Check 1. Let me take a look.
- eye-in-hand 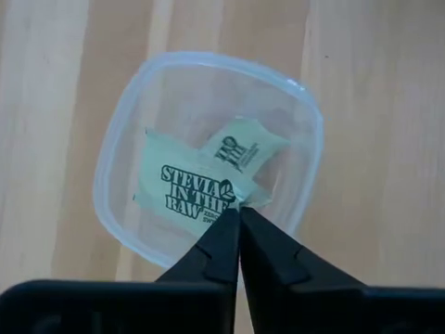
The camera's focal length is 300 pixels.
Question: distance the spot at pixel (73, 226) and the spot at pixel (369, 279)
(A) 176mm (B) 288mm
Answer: A

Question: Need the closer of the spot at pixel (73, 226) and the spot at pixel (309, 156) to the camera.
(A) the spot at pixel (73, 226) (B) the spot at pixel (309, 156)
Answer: B

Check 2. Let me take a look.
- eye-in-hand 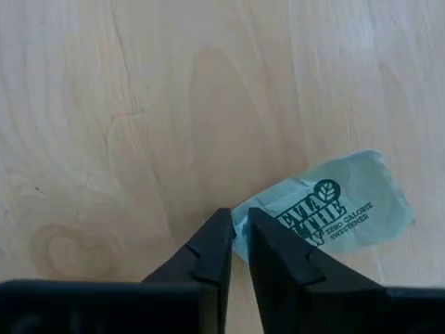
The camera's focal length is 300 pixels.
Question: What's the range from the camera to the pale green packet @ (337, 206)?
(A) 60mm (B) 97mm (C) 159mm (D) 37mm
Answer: B

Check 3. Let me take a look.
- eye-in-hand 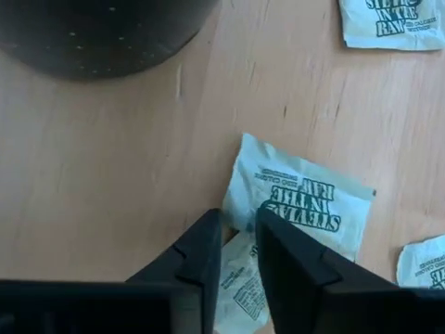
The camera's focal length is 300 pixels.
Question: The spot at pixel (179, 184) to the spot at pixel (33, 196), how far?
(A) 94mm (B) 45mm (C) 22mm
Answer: B

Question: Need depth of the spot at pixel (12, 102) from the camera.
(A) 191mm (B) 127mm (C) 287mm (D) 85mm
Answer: D

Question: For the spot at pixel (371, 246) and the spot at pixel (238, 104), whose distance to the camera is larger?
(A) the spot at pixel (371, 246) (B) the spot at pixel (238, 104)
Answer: A

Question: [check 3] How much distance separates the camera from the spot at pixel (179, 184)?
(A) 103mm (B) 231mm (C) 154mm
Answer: A

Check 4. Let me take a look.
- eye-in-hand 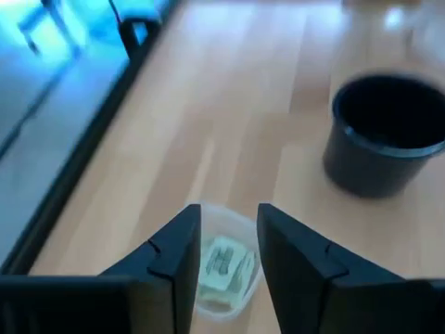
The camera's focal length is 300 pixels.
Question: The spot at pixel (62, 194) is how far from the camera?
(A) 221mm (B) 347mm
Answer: B

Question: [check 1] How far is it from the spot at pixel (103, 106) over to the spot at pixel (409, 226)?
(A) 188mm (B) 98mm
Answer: A

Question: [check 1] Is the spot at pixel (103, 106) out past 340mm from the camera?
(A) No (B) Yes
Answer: A

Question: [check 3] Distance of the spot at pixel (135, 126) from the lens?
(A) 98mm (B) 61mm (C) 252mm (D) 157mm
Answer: A

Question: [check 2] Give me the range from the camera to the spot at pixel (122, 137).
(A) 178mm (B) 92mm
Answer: B

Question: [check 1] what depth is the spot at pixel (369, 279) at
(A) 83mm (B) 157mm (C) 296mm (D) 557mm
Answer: B

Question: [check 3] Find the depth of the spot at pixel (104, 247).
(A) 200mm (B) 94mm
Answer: B

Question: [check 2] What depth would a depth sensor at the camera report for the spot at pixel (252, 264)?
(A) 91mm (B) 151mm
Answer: A

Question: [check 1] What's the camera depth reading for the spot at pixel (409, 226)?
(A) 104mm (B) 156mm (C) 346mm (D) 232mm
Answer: B

